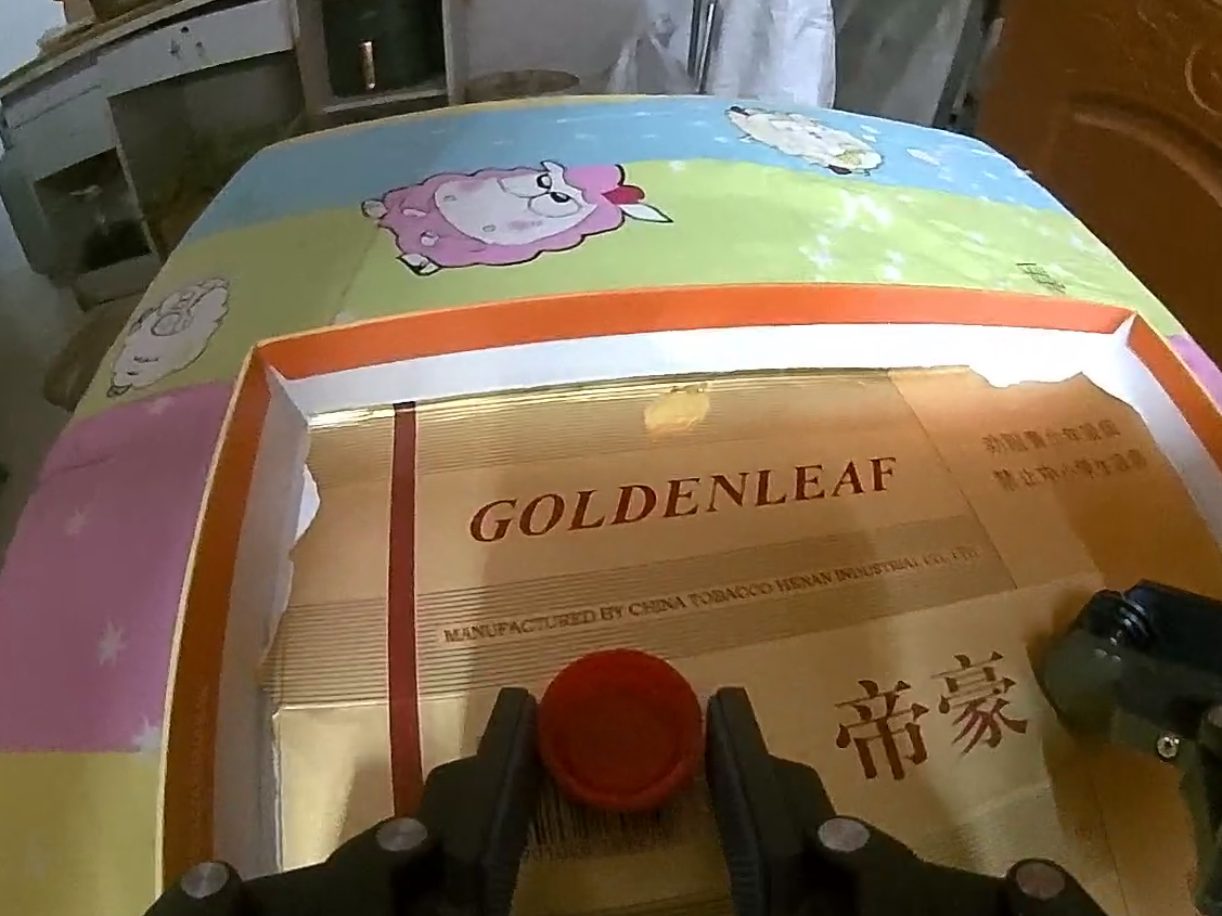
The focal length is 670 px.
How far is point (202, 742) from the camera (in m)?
0.100
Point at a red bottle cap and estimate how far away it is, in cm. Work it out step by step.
Pixel: (620, 731)
Opposite edges: (621, 648), (621, 814)
Span in the image = 814 - 648 = 166 px
Physical span ≈ 2.9 cm
Depth = focal length × physical span / span in the image = 670 × 2.9 / 166 = 11.7 cm
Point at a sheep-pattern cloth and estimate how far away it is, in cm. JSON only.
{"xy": [528, 214], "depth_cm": 25.6}
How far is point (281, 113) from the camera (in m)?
1.230
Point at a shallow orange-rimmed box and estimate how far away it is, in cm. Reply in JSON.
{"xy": [691, 322], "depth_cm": 17.3}
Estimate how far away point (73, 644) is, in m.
0.130
